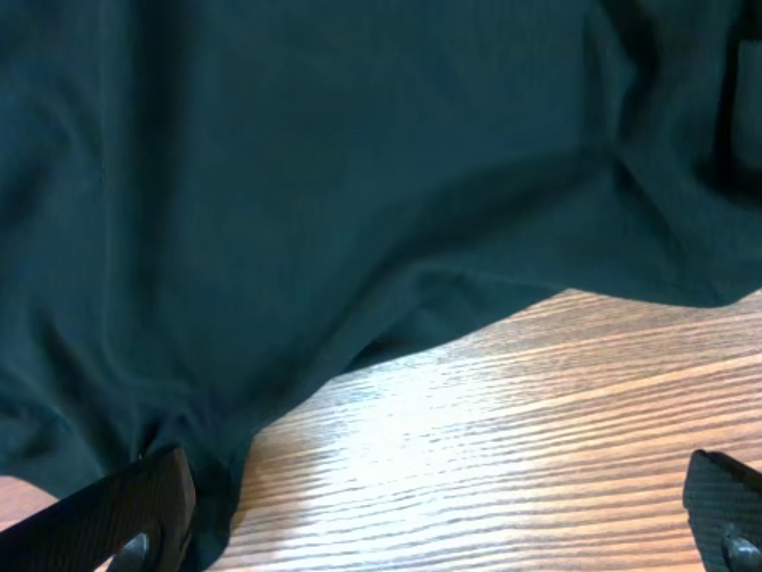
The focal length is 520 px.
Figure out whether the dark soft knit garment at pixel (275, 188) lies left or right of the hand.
Left.

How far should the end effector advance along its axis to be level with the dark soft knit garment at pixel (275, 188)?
5.9 inches.

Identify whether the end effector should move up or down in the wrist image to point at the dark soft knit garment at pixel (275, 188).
Up.

